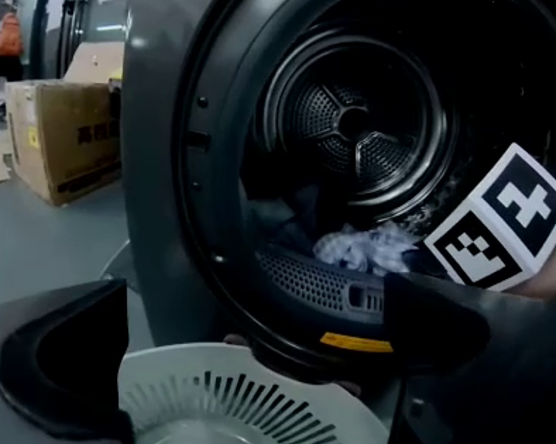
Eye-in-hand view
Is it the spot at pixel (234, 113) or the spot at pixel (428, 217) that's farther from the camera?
the spot at pixel (428, 217)
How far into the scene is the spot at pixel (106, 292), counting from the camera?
around 0.08 m
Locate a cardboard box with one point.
(68, 143)
